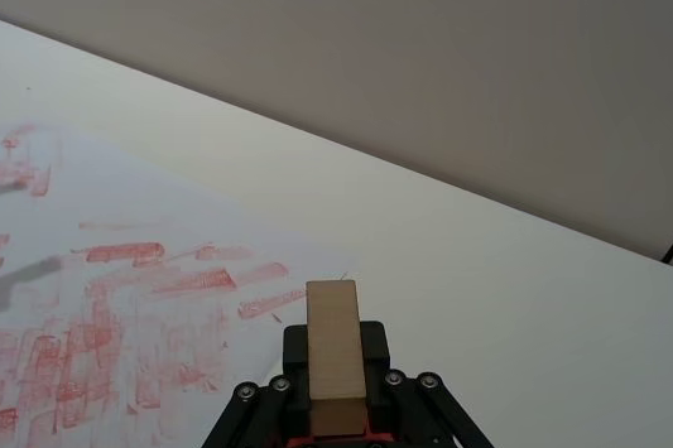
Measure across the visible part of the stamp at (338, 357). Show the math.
Real size: about 1.7 cm
Edge pixels: (307, 359), (362, 357)
Apparent size = sqrt((362 - 307)^2 + (359 - 357)^2) = 55 px
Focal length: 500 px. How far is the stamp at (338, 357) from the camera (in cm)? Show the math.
Distance = focal length * real size / apparent size = 500 * 1.7 / 55 = 15.5 cm
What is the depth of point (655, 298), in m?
0.296
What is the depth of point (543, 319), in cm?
27.5
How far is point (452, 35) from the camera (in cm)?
34.7
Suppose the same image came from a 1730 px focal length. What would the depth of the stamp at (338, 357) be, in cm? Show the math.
Distance = focal length * real size / apparent size = 1730 * 1.7 / 55 = 53.5 cm
